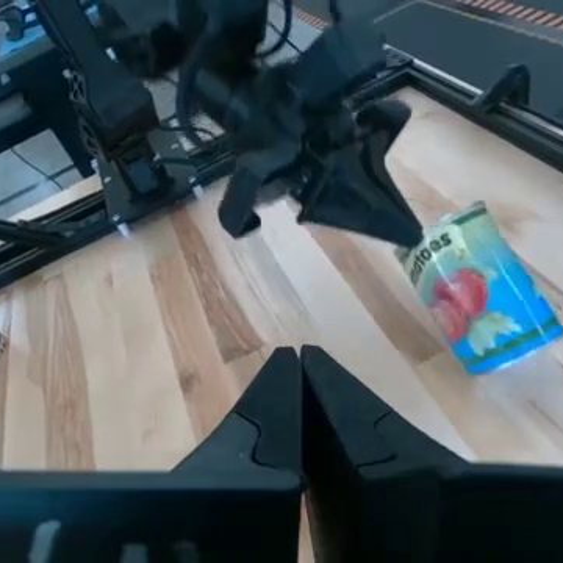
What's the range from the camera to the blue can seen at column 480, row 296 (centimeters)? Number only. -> 31.7
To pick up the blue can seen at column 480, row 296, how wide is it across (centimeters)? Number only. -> 6.1
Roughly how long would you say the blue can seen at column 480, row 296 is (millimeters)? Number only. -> 99
